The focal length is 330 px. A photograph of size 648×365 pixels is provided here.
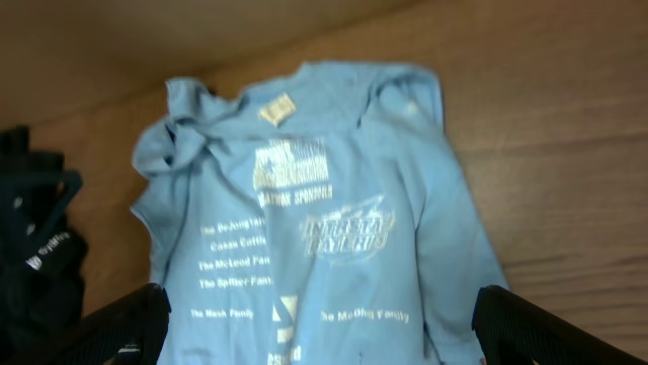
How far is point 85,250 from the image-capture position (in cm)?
46.9

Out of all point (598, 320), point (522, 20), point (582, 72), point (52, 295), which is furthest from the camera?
point (52, 295)

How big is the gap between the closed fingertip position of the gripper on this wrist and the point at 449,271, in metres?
0.218

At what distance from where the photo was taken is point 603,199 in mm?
246

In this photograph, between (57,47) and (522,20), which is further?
(57,47)

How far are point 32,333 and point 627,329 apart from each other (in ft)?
2.125

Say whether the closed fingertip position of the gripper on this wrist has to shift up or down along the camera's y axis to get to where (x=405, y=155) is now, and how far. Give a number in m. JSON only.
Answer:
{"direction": "up", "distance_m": 0.059}

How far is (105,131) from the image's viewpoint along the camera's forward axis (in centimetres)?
49.7

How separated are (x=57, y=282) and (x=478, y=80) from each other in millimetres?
572

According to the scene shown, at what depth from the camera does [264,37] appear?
1.222ft

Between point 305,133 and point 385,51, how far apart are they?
0.389 feet

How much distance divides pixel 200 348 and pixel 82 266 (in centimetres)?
24.1

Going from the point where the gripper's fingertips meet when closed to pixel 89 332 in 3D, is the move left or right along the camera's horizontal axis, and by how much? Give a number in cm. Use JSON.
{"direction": "left", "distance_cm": 4.6}

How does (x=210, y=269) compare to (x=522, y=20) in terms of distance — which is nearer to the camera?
(x=522, y=20)

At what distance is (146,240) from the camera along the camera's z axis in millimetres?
425

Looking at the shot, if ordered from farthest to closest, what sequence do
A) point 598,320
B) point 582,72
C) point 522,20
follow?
point 522,20 → point 582,72 → point 598,320

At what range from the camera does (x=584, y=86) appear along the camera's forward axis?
0.263 meters

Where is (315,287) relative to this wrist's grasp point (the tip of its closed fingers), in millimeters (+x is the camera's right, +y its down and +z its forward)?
(-5, 70, 229)

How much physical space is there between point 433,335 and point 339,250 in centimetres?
10.9

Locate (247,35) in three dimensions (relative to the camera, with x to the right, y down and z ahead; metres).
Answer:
(-0.083, -0.164, 0.370)

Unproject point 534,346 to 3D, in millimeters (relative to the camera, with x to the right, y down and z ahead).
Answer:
(46, 35, 70)

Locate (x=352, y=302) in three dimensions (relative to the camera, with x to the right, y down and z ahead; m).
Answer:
(0.030, 0.113, 0.306)

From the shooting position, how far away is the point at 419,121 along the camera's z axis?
1.012ft

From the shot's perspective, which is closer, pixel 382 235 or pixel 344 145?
pixel 382 235

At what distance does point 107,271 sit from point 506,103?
1.695 feet

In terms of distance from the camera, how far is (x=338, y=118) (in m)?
0.346

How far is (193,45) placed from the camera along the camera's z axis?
37.6 cm
